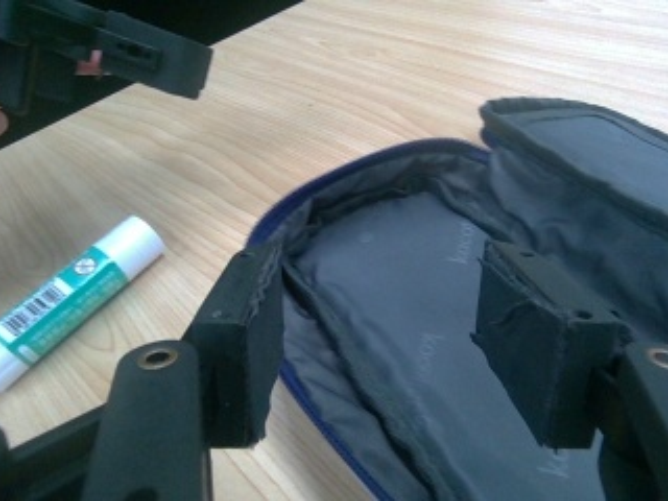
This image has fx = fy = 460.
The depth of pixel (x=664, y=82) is 29.9 cm.
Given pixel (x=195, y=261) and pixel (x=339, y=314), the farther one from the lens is pixel (x=195, y=261).
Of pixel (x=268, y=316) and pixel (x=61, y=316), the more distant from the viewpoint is pixel (x=61, y=316).
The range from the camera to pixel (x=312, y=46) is 42.2 cm.
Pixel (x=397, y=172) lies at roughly 23.0 cm from the camera.
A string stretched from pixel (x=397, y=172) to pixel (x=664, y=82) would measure 21.6 cm.
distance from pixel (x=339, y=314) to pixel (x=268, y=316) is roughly 11.2 cm
